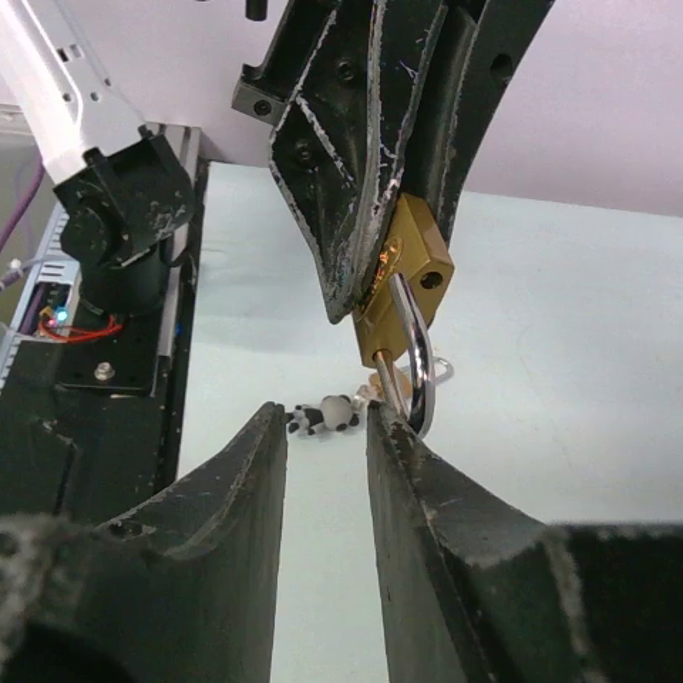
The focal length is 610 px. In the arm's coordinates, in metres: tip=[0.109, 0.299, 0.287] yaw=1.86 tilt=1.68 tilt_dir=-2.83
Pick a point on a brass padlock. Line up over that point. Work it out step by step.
Brass padlock: at (413, 255)
Spot straight below the gripper: below the picture
Error right in the picture ≈ 0.014 m
Error up in the picture ≈ 0.024 m
Picture right, in the arm's axes = (cos(yaw), sin(yaw)) = (cos(1.86), sin(1.86)) = (-0.285, 0.958)
Picture up, in the arm's axes = (-sin(yaw), cos(yaw)) = (-0.958, -0.285)
Move = error right * picture right + error up * picture up = 0.014 * (-0.285, 0.958) + 0.024 * (-0.958, -0.285) = (-0.027, 0.007) m
Target = tip + move = (0.109, 0.299) + (-0.027, 0.007) = (0.082, 0.306) m
Distance to move = sqrt((-0.027)^2 + 0.007^2) = 0.028 m
Lined up to begin with (within 0.02 m)? 0.028 >= 0.02, so no
